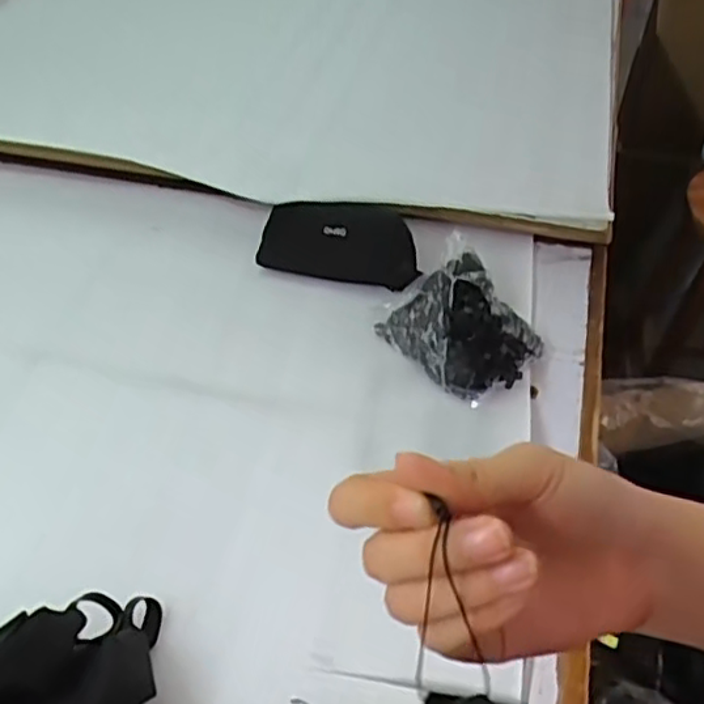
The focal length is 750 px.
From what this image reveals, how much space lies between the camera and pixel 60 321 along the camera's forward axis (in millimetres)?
832

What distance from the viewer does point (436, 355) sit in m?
0.757

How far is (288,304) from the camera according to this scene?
862 mm

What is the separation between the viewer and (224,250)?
0.885 m

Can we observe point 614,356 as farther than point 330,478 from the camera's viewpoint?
Yes

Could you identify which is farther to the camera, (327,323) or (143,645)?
(327,323)

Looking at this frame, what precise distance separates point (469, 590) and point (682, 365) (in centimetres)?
149.0

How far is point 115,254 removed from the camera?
2.845ft

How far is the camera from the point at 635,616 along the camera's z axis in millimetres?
266

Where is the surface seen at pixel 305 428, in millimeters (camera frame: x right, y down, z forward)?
(-46, 76, 740)

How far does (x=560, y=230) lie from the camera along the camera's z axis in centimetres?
87.8

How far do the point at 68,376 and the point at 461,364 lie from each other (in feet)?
1.385

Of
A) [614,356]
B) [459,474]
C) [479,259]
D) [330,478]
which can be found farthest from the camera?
[614,356]

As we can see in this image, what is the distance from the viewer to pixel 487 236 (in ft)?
2.818

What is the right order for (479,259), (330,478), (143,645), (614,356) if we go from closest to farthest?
(143,645)
(330,478)
(479,259)
(614,356)

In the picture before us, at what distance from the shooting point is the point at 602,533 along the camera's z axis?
0.837 feet

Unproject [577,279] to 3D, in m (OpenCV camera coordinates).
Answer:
(0.266, -0.086, 0.879)

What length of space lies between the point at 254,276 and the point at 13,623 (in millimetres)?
482

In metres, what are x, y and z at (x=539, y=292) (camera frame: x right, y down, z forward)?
(0.218, -0.069, 0.865)

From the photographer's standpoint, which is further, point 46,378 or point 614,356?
point 614,356

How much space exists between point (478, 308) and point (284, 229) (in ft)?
0.837

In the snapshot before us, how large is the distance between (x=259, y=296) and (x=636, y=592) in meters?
0.659

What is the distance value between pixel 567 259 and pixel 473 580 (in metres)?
0.738
